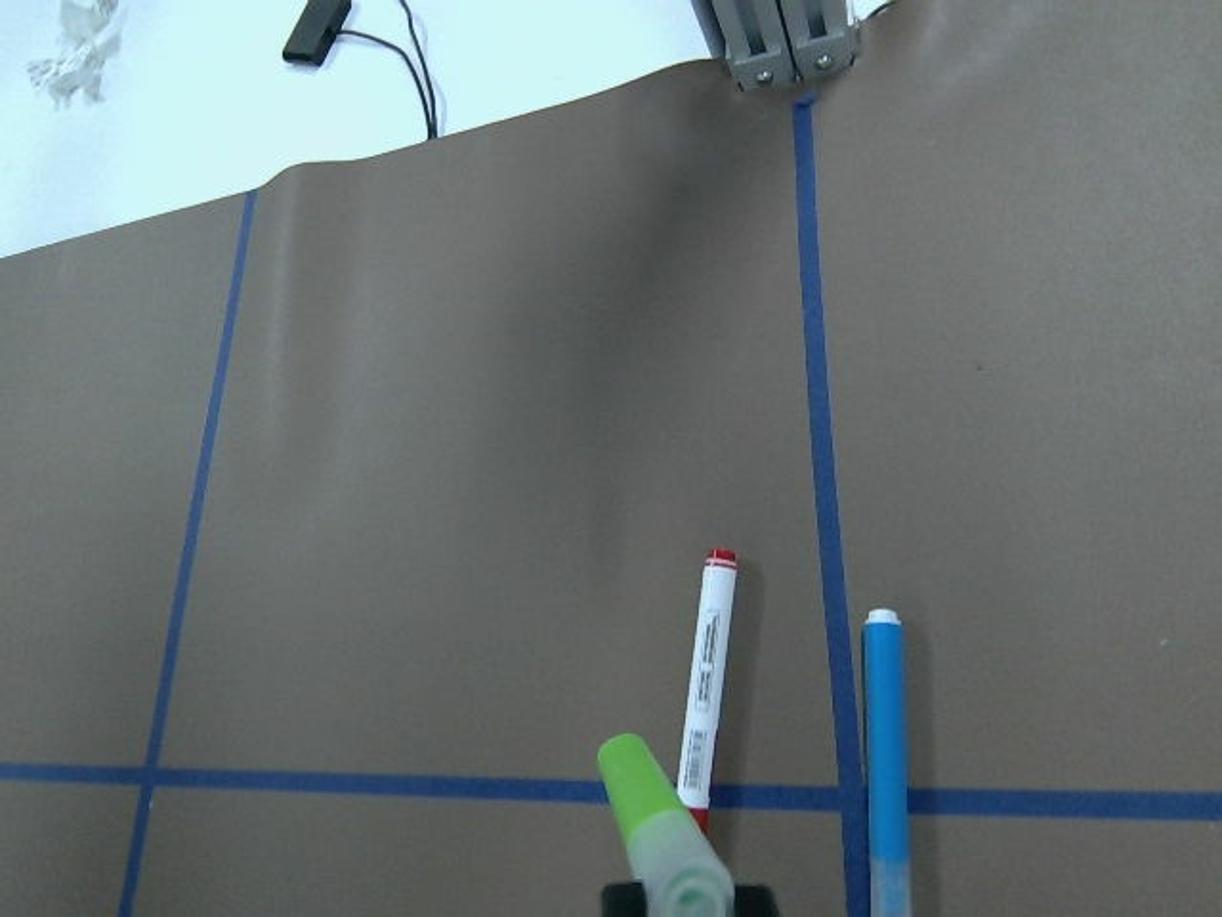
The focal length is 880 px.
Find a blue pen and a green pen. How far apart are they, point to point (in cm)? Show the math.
Blue pen: at (884, 635), depth: about 37.7 cm
Green pen: at (684, 879), depth: about 15.8 cm
Gap in the image plane: about 10.4 cm
Depth gap = 37.7 - 15.8 = 21.9 cm
Straight-line distance = sqrt(gap in the image plane^2 + depth gap^2) = sqrt(10.4^2 + 21.9^2) = 24.2 cm
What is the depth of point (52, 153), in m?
0.967
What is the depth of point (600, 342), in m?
0.493
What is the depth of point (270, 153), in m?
0.825
